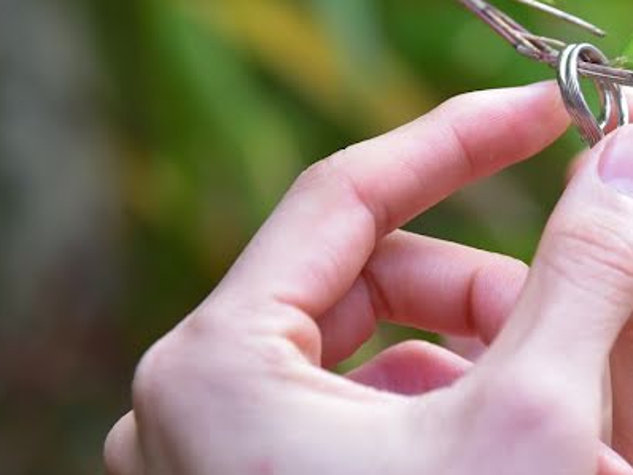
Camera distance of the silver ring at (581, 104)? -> ~39.9 centimetres
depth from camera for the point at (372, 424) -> ~37.5 centimetres
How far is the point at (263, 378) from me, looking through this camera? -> ~37.7 centimetres
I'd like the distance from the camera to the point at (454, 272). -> ~43.0 centimetres
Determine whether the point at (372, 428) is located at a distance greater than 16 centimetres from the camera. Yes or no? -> yes
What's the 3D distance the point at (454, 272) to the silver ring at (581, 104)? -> ~5.4 centimetres
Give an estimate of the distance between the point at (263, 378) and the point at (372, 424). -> ~2.2 centimetres
